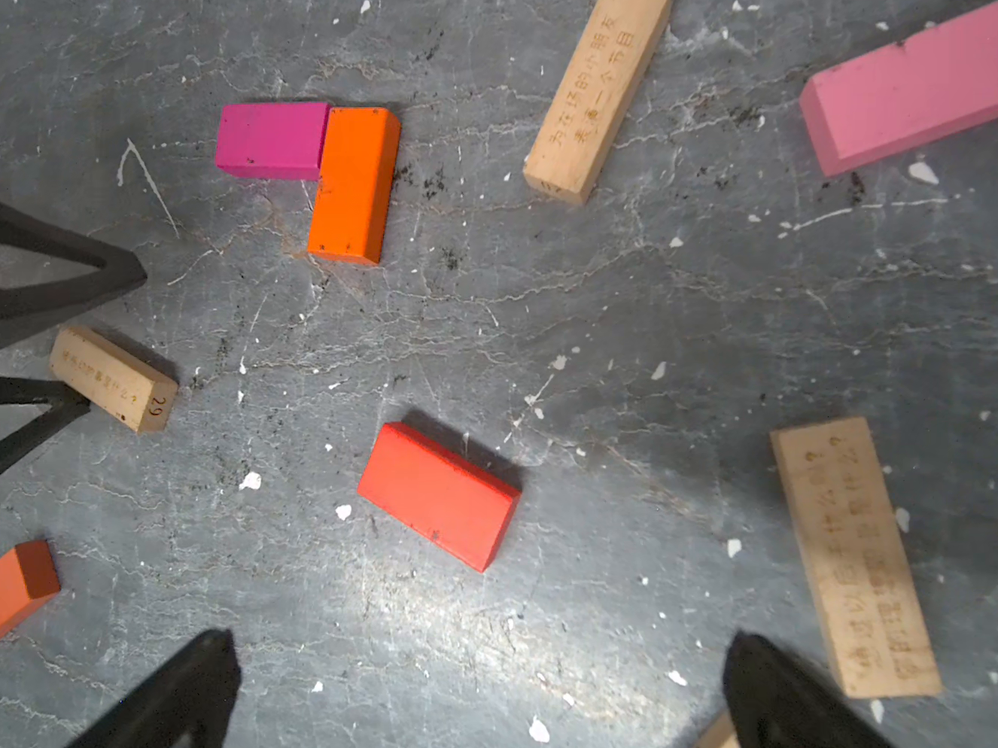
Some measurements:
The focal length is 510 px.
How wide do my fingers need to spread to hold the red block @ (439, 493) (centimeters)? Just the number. 3.2
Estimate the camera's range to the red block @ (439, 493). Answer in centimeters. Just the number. 19.5
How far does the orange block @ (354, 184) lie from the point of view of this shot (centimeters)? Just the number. 21.6
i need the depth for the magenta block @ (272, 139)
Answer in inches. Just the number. 9.1
